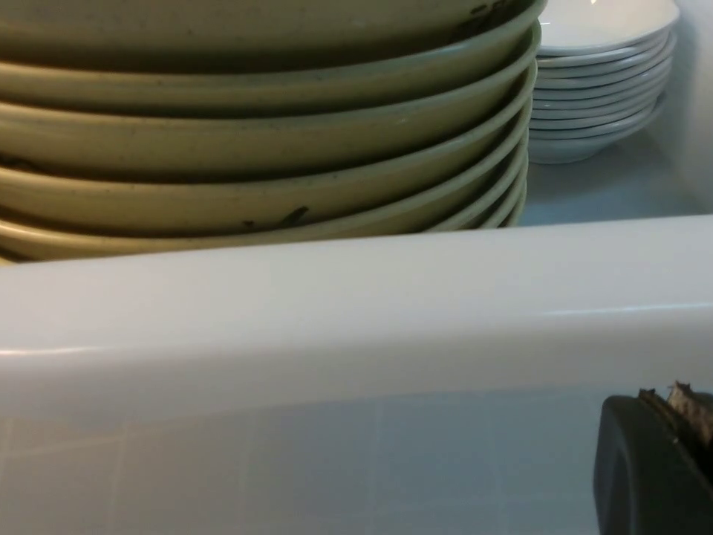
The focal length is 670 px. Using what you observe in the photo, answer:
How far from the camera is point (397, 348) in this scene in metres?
0.117

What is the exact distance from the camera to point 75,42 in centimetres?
14.6

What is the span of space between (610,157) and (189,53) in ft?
1.131

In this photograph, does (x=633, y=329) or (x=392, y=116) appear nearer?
(x=633, y=329)

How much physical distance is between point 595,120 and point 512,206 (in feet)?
0.649

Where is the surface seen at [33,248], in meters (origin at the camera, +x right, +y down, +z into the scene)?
(-0.080, -0.005, 0.173)

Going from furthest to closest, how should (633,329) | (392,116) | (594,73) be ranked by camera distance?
1. (594,73)
2. (392,116)
3. (633,329)

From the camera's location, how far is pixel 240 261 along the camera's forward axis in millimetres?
133

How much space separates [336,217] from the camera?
0.567 feet

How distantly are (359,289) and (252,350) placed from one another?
22mm

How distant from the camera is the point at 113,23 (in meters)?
0.142

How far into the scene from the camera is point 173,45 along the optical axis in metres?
0.145

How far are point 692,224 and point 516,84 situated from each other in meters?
0.088

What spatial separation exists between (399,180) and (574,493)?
14.9 cm

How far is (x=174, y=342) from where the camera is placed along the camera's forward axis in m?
0.120

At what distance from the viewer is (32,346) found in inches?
4.81

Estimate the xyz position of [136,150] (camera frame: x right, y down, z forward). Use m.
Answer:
(-0.049, -0.026, 0.156)

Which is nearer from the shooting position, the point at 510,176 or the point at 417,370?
the point at 417,370

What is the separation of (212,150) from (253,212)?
0.69 inches

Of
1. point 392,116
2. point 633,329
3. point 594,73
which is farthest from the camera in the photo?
point 594,73

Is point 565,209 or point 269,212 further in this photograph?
point 565,209

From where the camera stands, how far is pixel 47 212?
0.168 meters

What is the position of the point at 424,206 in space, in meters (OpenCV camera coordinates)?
(0.019, -0.017, 0.187)
